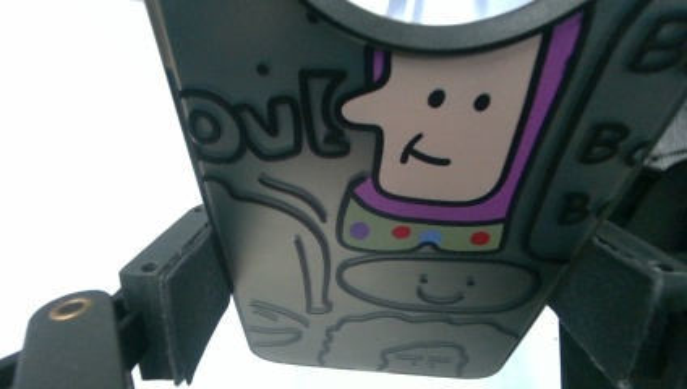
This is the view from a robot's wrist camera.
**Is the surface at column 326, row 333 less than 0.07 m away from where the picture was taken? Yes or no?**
No.

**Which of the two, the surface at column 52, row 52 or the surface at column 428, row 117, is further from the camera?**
It's the surface at column 52, row 52.

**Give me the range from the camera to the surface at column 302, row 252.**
Close to 0.071 m.

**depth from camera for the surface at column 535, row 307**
0.078 m.

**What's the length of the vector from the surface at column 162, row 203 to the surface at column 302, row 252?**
I get 0.149 m.

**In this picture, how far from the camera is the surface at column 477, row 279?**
About 0.073 m from the camera.

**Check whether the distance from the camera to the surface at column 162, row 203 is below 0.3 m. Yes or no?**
Yes.

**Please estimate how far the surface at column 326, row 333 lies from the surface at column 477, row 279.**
Around 0.042 m, point to point.

